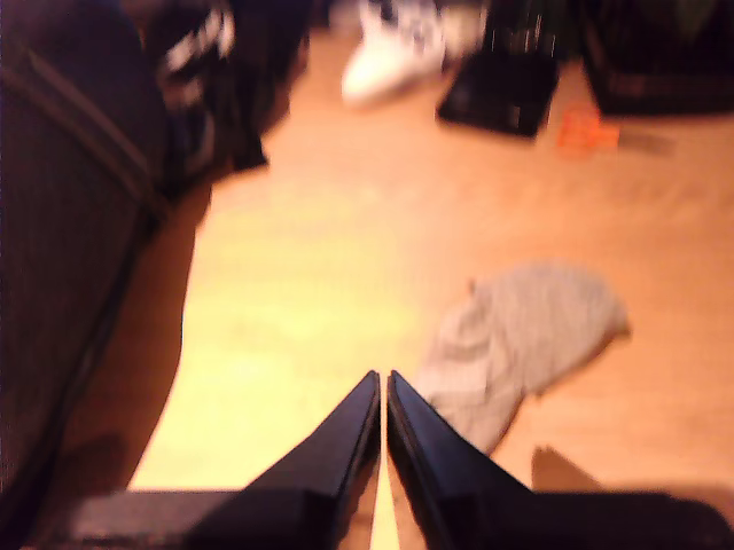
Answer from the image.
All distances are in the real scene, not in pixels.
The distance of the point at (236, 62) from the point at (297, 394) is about 36.1 centimetres.
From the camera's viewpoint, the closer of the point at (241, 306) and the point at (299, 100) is the point at (241, 306).
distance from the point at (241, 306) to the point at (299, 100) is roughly 23.7 centimetres
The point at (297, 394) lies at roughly 33.6 centimetres from the camera.
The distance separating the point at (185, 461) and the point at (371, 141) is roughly 30.0 centimetres.
